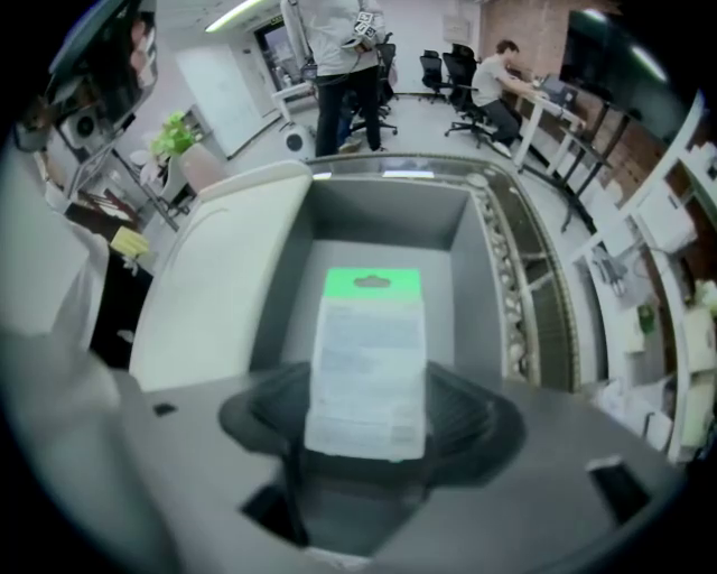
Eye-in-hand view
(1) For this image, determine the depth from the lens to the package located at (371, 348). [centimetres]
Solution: The depth is 8.2 centimetres.
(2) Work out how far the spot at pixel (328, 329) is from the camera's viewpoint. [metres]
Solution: Somewhere near 0.087 metres.
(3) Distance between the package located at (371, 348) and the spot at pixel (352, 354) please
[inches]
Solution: It comes to 0.4 inches.
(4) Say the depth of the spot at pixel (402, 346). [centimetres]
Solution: The depth is 8.2 centimetres.
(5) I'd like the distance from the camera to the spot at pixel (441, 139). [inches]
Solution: Approximately 59.7 inches.
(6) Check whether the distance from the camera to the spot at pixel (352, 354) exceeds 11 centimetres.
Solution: Nope
